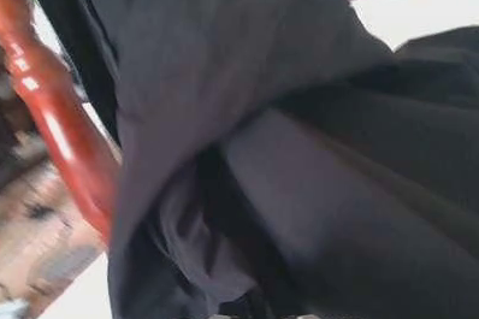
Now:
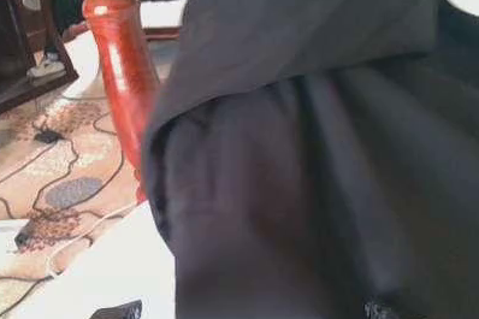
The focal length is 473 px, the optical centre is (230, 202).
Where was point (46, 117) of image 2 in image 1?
[35, 193]
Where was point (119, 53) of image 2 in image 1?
[57, 121]
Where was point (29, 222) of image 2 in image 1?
[26, 301]
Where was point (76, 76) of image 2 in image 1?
hidden
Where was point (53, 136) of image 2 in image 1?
[43, 211]
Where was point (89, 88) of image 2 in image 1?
hidden
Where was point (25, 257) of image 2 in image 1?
out of view
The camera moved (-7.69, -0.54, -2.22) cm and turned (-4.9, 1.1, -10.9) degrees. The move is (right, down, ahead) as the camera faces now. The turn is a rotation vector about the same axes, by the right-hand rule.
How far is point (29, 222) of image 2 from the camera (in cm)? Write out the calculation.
In image 1: (26, 301)
Lens distortion: small
Corrected for the turn = (26, 301) rotated by (4.9, -1.1, 10.9) degrees = (6, 219)
Parallax in x = 6 - 29 = -23 px
Pixels from centre = 6 - 230 = -224 px
Depth = (focal length × move right - pixels from centre × move ahead) / parallax = (473 × (-7.69) - (-224) × (-2.22)) / (-23) = (-3637.37 - 497.28) / (-23) = -4134.65 / (-23) = 179.8 cm
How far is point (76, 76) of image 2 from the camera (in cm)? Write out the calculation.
In image 1: hidden, so can't triangulate
Depth by eye ≈ 350.7 cm
